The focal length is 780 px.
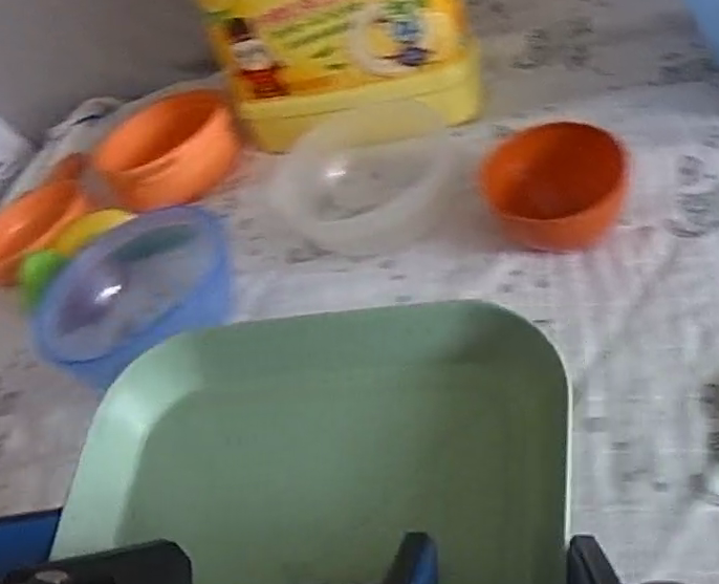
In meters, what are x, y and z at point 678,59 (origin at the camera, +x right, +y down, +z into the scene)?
(0.189, -0.147, 0.433)

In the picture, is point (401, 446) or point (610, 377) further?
point (610, 377)

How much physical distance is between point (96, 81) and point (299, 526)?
1.992 ft

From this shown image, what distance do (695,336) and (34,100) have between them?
660 millimetres

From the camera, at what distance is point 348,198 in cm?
42.2

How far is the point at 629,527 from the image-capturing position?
239 millimetres

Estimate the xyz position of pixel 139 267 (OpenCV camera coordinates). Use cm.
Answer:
(-11.8, -1.4, 40.7)

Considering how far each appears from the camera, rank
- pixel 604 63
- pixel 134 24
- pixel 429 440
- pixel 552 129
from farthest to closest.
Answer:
pixel 134 24, pixel 604 63, pixel 552 129, pixel 429 440

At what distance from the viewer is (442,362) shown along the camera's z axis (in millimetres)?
190

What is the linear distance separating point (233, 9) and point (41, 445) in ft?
0.84

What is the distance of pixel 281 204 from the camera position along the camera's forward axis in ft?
1.27

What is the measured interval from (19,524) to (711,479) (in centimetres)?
21.9

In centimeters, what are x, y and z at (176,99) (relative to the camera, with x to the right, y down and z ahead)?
(-13.1, -13.6, 52.8)

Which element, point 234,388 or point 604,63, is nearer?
point 234,388

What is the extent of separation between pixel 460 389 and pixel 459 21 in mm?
295

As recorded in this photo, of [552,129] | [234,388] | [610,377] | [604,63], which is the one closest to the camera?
[234,388]

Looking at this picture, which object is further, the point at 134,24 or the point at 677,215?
the point at 134,24

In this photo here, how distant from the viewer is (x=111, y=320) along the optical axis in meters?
0.39

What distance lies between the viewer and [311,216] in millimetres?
399

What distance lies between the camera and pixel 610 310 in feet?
1.01

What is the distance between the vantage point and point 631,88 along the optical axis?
1.377 ft

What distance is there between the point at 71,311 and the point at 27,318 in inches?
3.95

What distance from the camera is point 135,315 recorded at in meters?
0.40
